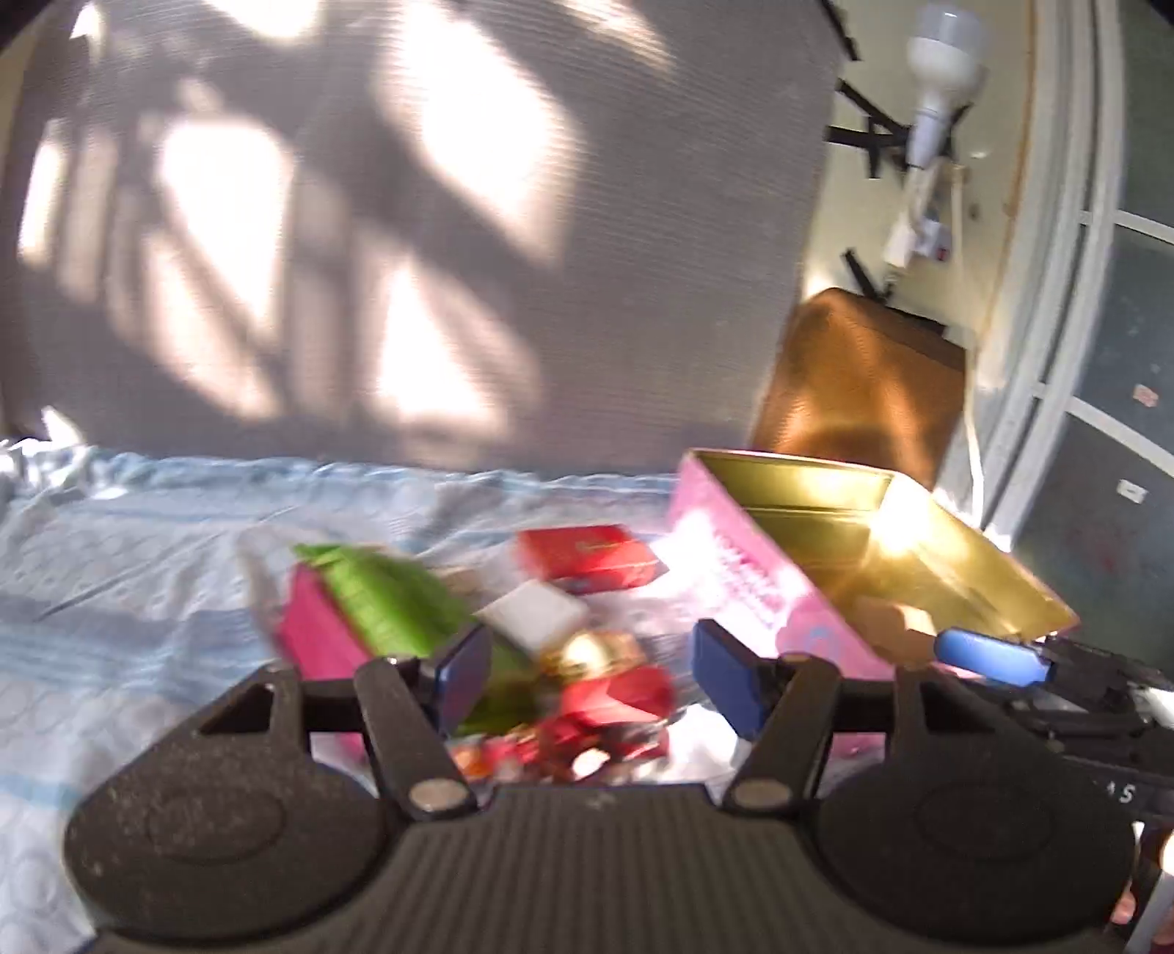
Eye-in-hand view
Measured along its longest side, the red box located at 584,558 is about 0.100 m.
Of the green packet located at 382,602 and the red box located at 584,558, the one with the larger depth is the red box.
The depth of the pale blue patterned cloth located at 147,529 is 0.311 m.
